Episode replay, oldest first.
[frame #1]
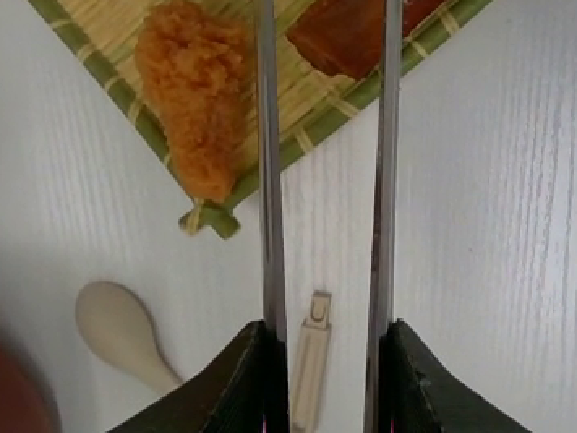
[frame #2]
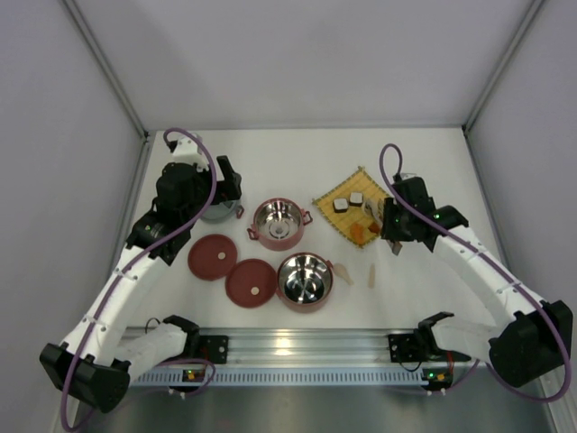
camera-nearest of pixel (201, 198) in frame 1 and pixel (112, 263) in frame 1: Pixel (201, 198) in frame 1
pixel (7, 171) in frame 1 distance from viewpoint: 0.292m
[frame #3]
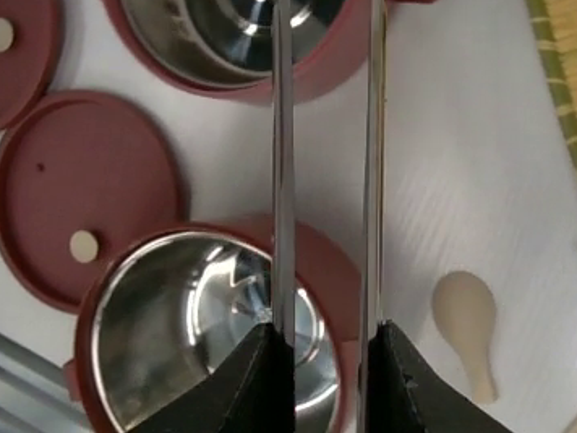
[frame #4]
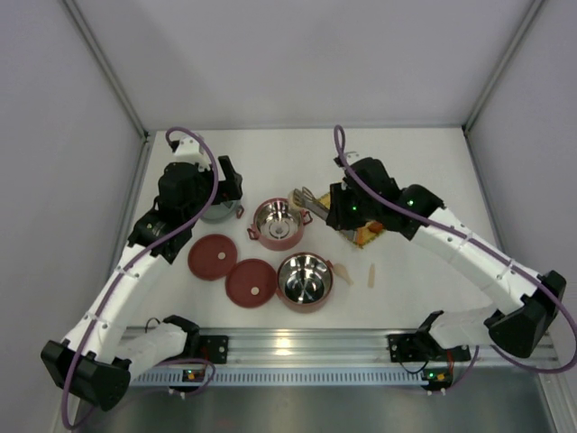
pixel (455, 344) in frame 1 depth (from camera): 0.270m
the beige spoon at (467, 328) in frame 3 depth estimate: 0.347m
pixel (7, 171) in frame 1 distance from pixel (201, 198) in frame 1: 0.107m
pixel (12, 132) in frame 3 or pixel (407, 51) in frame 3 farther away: Pixel (12, 132) in frame 3
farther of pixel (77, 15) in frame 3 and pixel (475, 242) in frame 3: Pixel (77, 15) in frame 3
